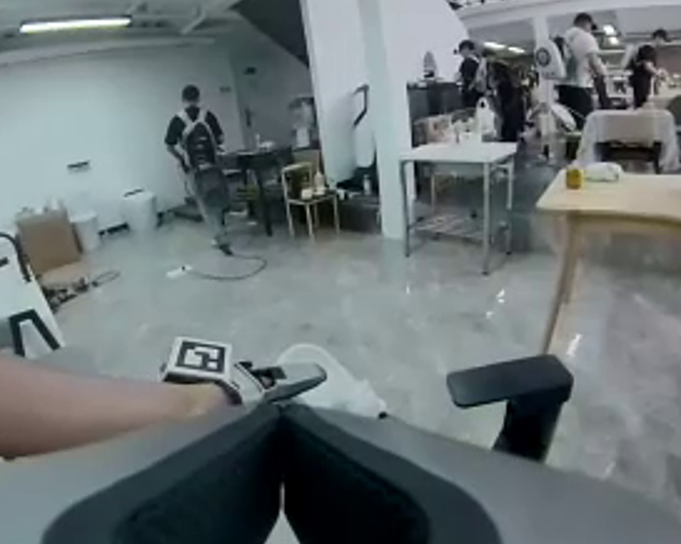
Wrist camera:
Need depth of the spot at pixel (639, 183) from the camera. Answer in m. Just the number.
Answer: 1.44
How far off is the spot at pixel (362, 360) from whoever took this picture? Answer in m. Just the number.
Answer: 1.83
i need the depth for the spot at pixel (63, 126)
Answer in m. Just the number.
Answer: 3.63
